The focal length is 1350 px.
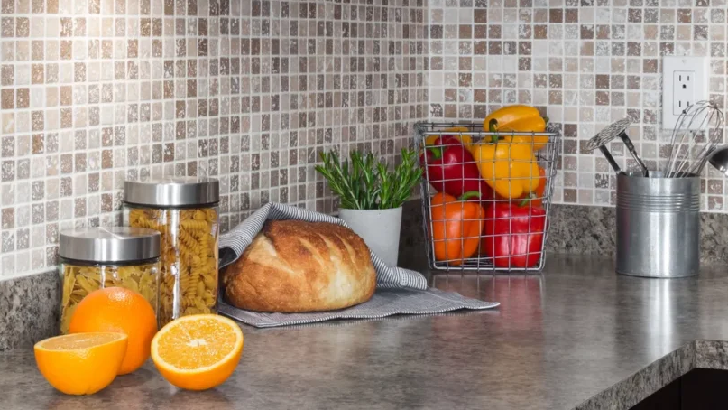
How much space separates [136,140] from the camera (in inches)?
76.5

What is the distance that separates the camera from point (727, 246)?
8.27 feet

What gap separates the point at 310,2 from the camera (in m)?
2.34

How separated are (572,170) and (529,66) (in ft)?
0.72

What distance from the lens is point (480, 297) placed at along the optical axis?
2.19 metres

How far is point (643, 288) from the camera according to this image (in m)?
2.27

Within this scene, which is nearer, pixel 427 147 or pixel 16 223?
pixel 16 223

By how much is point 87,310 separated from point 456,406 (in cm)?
45

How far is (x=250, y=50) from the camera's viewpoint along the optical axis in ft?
7.19

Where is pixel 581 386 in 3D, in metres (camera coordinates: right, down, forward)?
(0.25, 0.21, 1.57)

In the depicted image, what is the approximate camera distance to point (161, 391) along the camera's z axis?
5.03 feet

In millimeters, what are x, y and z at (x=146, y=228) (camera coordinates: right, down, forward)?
(-299, 32, 1851)

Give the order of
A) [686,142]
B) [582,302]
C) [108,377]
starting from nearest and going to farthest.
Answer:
[108,377]
[582,302]
[686,142]

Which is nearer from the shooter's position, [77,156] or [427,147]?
[77,156]

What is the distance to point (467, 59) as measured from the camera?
2.72 meters

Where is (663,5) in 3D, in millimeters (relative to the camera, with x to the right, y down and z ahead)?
(556, -369, 2547)

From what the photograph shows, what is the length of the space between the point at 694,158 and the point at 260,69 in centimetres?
85

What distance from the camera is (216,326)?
1.56 meters

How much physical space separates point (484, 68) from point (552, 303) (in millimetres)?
715

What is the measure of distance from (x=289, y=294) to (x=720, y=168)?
853 millimetres

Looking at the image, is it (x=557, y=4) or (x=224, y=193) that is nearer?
(x=224, y=193)

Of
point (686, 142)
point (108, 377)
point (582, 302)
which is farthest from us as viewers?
point (686, 142)

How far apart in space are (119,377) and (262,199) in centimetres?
70
